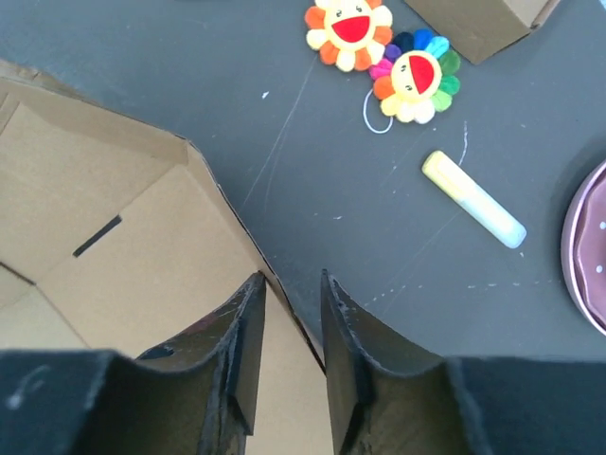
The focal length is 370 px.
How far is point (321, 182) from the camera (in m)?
0.302
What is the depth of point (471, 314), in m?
0.343
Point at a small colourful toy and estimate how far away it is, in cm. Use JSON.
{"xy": [418, 84], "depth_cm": 29.4}
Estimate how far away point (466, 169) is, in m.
0.332
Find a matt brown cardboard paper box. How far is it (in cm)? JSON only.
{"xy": [82, 166], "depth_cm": 26.1}
